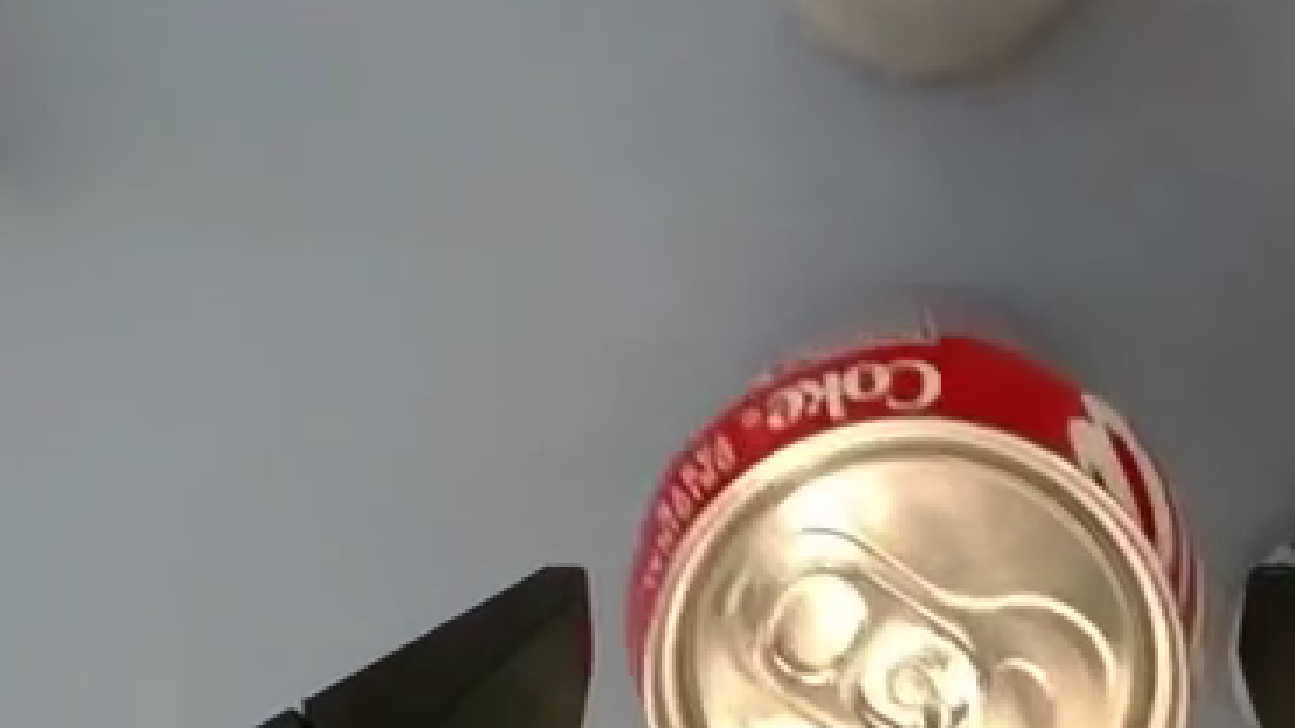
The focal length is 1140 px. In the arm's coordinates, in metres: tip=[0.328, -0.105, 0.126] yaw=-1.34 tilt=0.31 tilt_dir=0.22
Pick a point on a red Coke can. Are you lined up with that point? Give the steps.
Red Coke can: at (908, 670)
Where the gripper would land: (916, 618)
Offset right in the picture ≈ -0.001 m
Offset up in the picture ≈ -0.005 m
Picture right, in the arm's axes = (cos(yaw), sin(yaw)) = (cos(-1.34), sin(-1.34)) = (0.229, -0.973)
Picture up, in the arm's axes = (-sin(yaw), cos(yaw)) = (0.973, 0.229)
Move = offset right * picture right + offset up * picture up = -0.001 * (0.229, -0.973) + (-0.005) * (0.973, 0.229) = (-0.005, 0.000) m
Target = tip + move = (0.328, -0.105) + (-0.005, 0.000) = (0.323, -0.105) m
Distance to move = sqrt((-0.005)^2 + 0.000^2) = 0.005 m
Lined up (within 0.02 m)? 0.005 < 0.02, so yes
